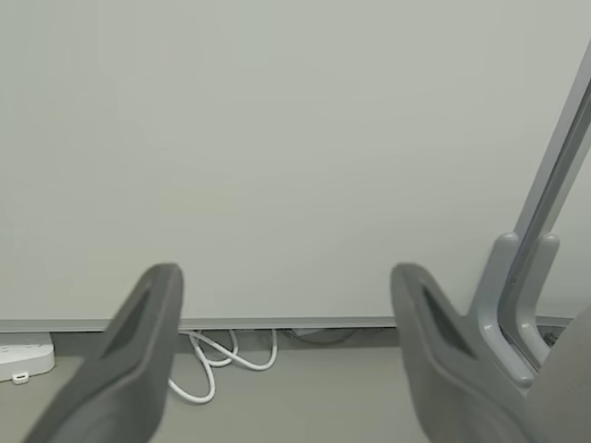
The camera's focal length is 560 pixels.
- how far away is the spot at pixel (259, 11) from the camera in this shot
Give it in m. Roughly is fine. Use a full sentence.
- The range from the camera to the spot at pixel (259, 11) is 0.63 m.
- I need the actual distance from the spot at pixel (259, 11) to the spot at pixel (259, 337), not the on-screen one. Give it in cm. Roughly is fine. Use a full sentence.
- A straight line from the spot at pixel (259, 11) to the spot at pixel (259, 337) would be 52 cm long.
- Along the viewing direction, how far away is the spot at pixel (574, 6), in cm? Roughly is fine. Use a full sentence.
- The spot at pixel (574, 6) sits 71 cm from the camera.
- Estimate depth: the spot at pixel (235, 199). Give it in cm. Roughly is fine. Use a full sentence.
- From the lens, the spot at pixel (235, 199) is about 74 cm away.
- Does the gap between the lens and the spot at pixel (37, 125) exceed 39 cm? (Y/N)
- Y
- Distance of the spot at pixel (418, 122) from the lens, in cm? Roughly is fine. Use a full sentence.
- From where the picture was taken, the spot at pixel (418, 122) is about 74 cm away.
